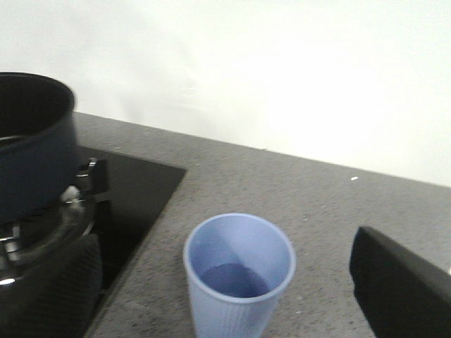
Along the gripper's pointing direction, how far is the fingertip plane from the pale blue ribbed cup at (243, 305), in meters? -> 0.085 m
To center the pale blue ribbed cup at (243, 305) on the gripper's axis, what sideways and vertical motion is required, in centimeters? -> right 1.1 cm and down 10.2 cm
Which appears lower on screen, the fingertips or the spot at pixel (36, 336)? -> the spot at pixel (36, 336)
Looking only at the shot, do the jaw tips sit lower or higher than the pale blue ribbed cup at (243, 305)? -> higher
